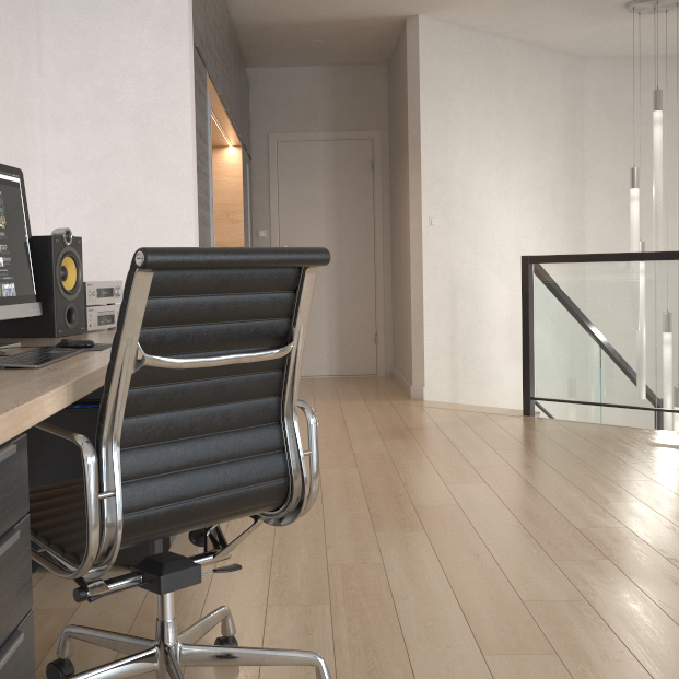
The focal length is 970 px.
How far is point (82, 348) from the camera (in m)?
2.650
